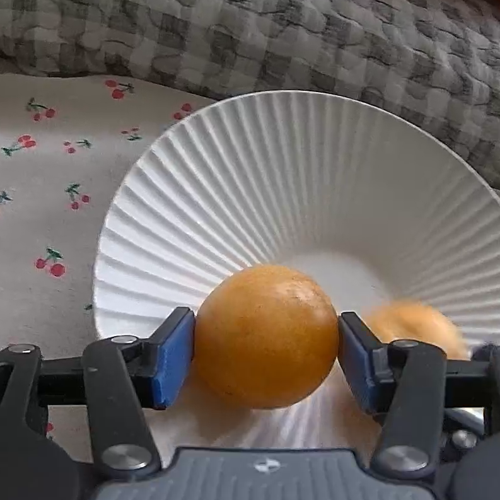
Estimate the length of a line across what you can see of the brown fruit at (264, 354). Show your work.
True size ~ 4.4 cm
Endpoints: (261, 408), (271, 266)
Size in the image = sqrt((271 - 261)**2 + (408 - 266)**2) = 142 px
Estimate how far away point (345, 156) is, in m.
0.23
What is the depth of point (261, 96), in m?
0.22
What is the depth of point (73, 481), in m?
0.05
